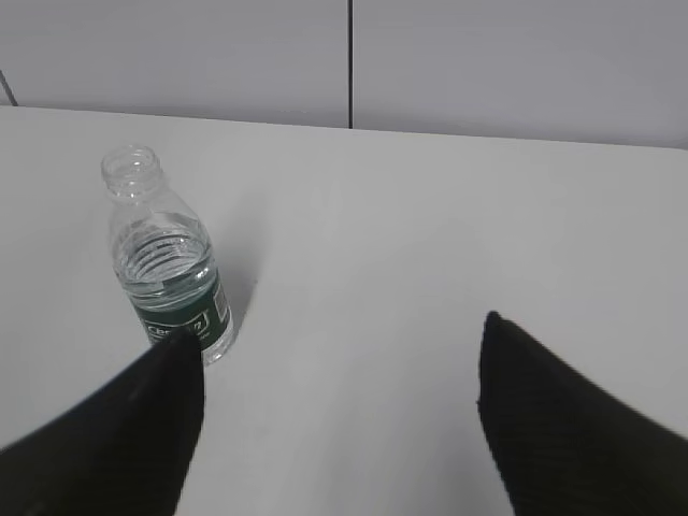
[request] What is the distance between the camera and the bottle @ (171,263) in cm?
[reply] 31.8
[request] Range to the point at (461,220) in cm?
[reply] 49.3
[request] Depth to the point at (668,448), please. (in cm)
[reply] 7.0
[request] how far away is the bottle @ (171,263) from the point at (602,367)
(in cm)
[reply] 31.0
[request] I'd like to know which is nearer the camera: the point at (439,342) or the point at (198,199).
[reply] point at (439,342)
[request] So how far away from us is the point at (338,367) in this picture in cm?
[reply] 38.9
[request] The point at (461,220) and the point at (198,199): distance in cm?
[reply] 25.3
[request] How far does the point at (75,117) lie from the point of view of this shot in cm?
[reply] 60.5
